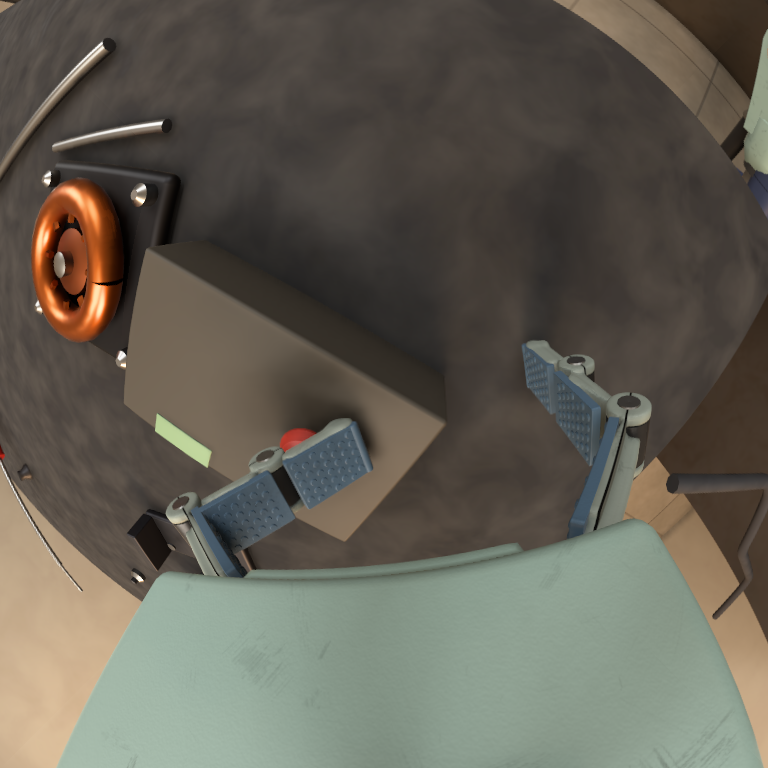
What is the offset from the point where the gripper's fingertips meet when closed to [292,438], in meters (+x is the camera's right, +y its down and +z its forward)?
(-0.053, 0.017, -0.026)

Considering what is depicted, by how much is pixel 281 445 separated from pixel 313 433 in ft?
0.056

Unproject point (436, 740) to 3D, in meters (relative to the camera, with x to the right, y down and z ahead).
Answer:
(0.005, 0.036, 0.020)

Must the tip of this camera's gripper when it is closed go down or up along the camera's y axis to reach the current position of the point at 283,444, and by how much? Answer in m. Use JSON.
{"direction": "down", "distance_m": 0.020}

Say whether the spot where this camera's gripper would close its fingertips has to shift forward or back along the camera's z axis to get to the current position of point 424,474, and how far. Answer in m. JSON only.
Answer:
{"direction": "forward", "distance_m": 0.041}

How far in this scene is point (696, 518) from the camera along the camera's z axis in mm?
990

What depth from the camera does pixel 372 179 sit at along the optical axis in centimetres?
14.3

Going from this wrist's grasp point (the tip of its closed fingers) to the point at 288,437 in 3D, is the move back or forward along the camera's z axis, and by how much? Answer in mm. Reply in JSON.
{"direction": "back", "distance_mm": 24}

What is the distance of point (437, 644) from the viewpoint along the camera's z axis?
31 mm

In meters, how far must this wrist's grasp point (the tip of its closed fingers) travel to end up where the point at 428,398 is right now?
0.026

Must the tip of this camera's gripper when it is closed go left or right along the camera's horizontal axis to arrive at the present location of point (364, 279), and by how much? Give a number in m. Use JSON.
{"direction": "left", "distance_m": 0.023}

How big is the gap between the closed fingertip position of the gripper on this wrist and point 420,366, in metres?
0.017

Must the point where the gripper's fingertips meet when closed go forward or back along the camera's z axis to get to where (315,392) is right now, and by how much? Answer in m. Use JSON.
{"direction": "back", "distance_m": 0.032}

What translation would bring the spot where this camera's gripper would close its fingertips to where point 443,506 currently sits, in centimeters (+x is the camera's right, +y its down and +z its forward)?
(2.8, 7.8, 5.2)

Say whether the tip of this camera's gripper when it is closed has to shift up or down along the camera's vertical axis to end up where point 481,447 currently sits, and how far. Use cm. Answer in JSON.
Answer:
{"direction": "down", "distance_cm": 3.2}

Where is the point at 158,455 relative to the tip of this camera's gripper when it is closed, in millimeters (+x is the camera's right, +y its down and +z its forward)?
(-213, 56, 78)

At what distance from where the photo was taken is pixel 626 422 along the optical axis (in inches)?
3.20

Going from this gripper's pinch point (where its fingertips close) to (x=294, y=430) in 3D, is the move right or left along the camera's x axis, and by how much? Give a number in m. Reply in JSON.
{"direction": "left", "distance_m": 0.053}
